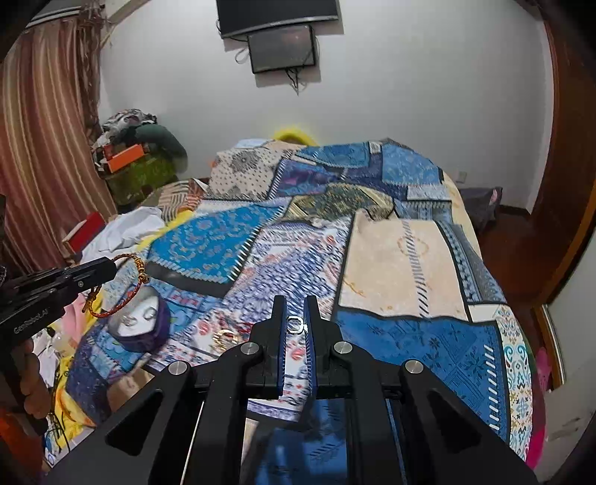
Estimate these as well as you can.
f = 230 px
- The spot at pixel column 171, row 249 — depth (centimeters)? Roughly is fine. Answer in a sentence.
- The camera sees the spot at pixel column 171, row 249 at a depth of 39 cm.
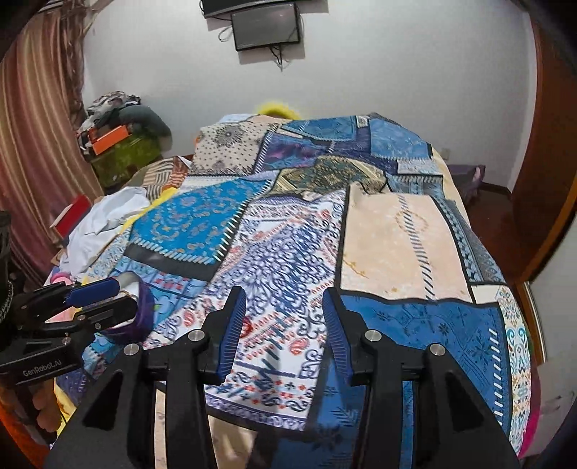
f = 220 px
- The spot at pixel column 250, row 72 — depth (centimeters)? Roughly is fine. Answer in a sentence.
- The camera sees the spot at pixel column 250, row 72 at a depth of 112 cm.
